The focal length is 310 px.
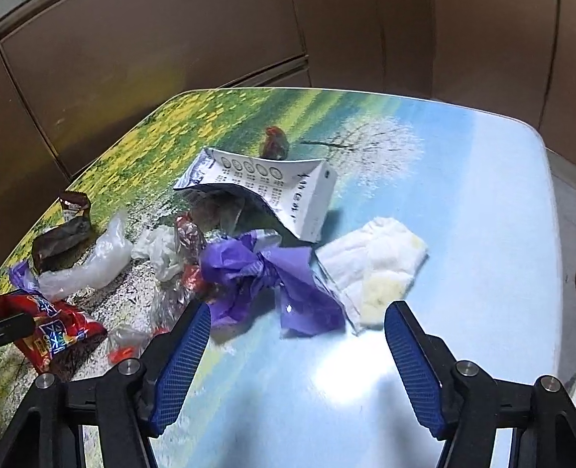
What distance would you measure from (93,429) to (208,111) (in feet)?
1.351

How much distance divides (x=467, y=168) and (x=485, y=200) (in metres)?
0.041

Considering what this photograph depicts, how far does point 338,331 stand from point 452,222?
0.386ft

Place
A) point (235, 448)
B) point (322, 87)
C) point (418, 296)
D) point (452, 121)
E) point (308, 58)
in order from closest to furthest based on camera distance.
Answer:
point (235, 448)
point (418, 296)
point (452, 121)
point (308, 58)
point (322, 87)

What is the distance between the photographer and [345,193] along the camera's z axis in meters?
0.249

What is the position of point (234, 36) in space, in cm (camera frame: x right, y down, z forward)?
(-10.8, -38.4, 51.0)

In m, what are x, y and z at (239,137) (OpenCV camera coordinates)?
(-0.057, -0.111, 0.344)

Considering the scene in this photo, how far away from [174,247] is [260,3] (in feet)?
1.783

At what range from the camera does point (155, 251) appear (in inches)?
8.80

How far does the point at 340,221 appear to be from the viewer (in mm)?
230

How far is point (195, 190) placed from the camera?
24.1cm

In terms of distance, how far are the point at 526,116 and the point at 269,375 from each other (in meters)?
1.093

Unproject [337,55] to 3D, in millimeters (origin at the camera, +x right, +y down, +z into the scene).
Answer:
(122, -448, 681)

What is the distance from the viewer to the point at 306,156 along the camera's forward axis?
29.2 cm

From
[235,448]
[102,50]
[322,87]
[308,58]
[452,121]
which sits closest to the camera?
[235,448]

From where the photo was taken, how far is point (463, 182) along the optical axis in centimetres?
22.9

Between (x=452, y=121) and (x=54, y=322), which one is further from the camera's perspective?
(x=452, y=121)

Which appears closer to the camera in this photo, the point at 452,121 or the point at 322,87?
the point at 452,121

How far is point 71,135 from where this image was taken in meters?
0.424

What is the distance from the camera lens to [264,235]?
196 mm

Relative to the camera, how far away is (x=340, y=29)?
0.639 m

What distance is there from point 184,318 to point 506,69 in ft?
3.616

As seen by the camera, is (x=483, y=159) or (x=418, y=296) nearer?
(x=418, y=296)
